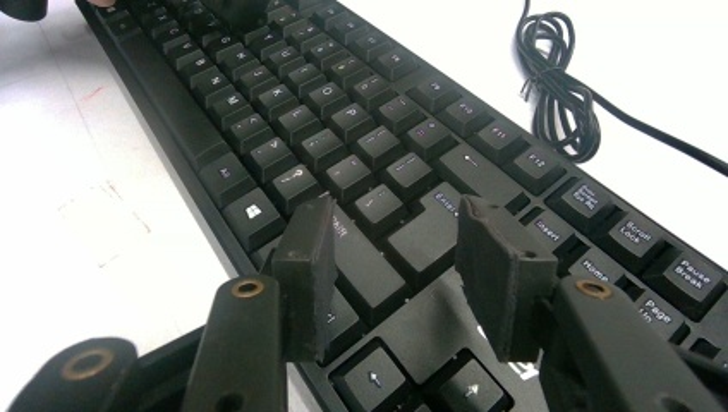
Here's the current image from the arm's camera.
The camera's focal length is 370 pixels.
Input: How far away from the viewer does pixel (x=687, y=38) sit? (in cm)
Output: 23.0 cm.
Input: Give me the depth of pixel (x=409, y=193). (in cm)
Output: 14.0 cm.
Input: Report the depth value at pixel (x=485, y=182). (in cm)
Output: 14.0 cm.
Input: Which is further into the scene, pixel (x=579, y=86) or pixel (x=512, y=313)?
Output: Pixel (x=579, y=86).
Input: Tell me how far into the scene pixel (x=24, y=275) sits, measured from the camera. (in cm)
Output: 14.7 cm.
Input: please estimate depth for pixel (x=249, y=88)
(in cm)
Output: 17.7 cm.
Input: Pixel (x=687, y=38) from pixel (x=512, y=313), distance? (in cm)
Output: 26.3 cm.
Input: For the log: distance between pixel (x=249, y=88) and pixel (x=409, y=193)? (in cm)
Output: 9.5 cm.
